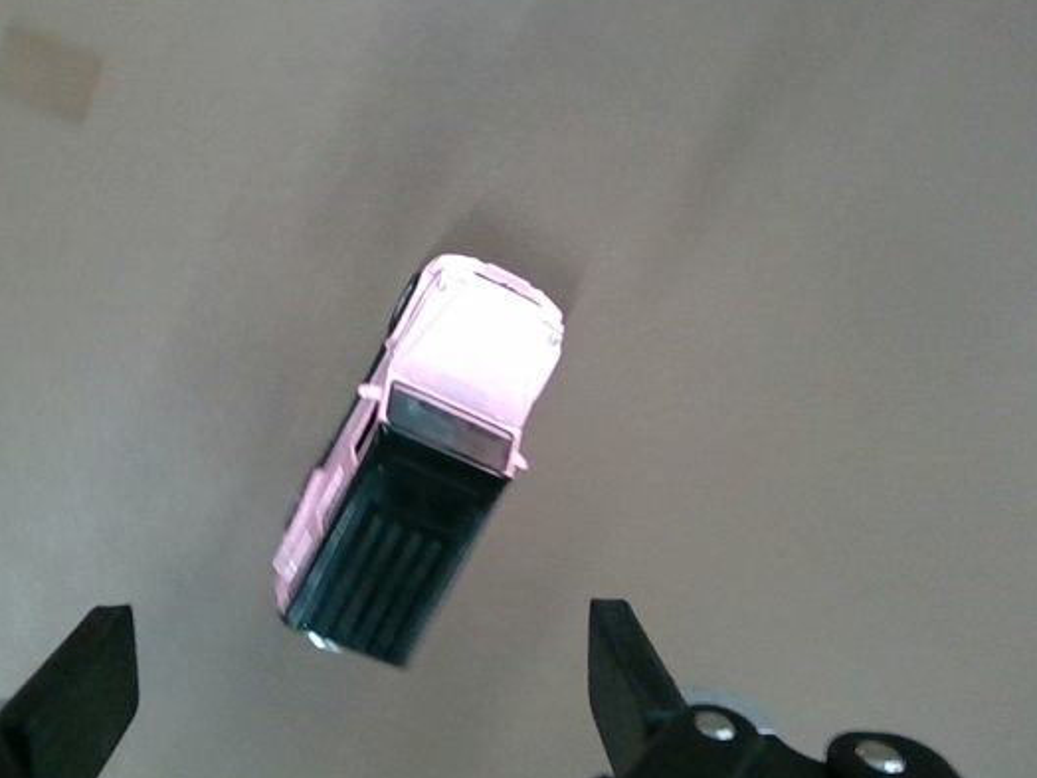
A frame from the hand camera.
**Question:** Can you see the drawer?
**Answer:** no

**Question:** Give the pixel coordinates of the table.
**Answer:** (212, 202)

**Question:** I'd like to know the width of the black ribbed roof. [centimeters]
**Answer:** 4.0 centimeters

